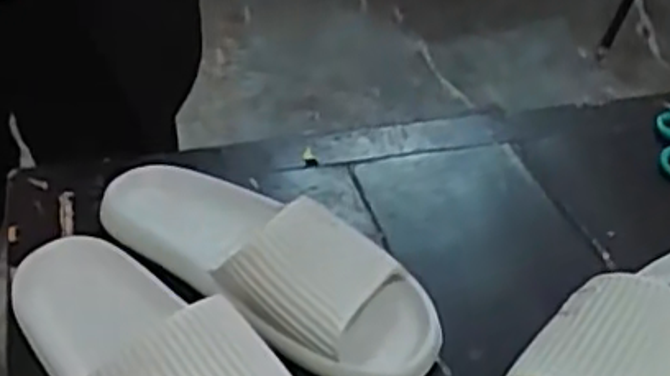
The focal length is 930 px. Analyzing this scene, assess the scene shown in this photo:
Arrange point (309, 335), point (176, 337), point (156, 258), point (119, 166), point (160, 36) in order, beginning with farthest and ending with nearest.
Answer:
point (160, 36), point (119, 166), point (156, 258), point (309, 335), point (176, 337)

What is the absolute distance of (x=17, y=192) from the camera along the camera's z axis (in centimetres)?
74.3

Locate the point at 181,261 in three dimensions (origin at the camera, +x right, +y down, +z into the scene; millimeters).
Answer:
(-104, 50, 621)

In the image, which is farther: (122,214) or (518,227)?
(518,227)

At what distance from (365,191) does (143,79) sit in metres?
0.399

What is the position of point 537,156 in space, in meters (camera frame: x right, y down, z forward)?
(0.175, -0.027, 0.817)

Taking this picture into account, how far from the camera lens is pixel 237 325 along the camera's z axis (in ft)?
1.728

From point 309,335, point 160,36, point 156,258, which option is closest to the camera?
point 309,335

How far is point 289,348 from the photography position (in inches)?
22.40

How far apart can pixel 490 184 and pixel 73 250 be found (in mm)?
340

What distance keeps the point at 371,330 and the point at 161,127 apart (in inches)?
24.32

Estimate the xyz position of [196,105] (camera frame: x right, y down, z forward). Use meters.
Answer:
(-0.443, -0.262, 2.954)

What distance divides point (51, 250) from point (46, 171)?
0.394 ft

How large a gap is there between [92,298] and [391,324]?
0.195 metres

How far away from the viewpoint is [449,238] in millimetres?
735

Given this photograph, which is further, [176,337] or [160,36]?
[160,36]

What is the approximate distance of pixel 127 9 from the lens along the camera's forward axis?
0.934 m

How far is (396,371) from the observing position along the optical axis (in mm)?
578

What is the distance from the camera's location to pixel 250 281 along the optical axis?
0.577 metres

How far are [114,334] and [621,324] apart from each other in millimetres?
288

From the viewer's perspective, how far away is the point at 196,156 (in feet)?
2.476

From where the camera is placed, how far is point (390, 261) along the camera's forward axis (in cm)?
63.8

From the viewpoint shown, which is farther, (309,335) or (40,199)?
(40,199)
